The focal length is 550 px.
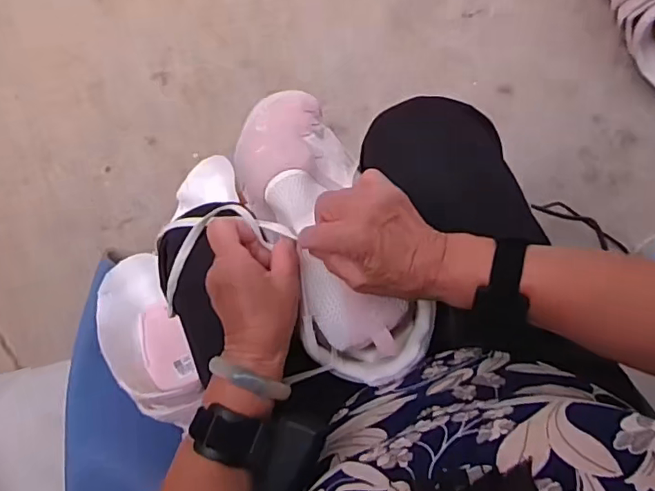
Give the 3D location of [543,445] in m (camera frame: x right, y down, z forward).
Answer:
(0.124, 0.115, 0.318)

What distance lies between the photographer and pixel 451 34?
0.912 meters

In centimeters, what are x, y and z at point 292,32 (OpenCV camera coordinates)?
(-5.9, -36.8, 95.0)

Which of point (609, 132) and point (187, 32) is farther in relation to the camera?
point (187, 32)

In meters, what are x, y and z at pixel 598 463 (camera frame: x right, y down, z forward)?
(0.144, 0.116, 0.293)

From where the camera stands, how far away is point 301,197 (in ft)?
1.555

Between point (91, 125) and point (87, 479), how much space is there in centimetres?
61.0

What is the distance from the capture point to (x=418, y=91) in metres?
0.912

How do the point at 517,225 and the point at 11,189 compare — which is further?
the point at 11,189

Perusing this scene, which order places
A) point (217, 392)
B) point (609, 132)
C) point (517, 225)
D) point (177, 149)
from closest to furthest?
1. point (217, 392)
2. point (517, 225)
3. point (609, 132)
4. point (177, 149)

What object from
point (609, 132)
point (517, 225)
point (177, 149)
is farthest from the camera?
point (177, 149)

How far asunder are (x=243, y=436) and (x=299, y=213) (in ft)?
0.610

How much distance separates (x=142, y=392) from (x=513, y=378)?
432 mm

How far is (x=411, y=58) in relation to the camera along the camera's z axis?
2.997 feet

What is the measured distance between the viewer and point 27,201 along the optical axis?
3.246ft

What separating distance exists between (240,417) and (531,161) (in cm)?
67.8

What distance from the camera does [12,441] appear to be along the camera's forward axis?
98.2 cm

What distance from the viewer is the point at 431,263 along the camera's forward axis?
1.306ft

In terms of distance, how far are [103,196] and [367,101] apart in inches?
19.32

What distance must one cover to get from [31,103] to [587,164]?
3.185ft

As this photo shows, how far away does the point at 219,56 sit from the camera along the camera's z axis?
97.1 cm

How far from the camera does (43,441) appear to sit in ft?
3.152
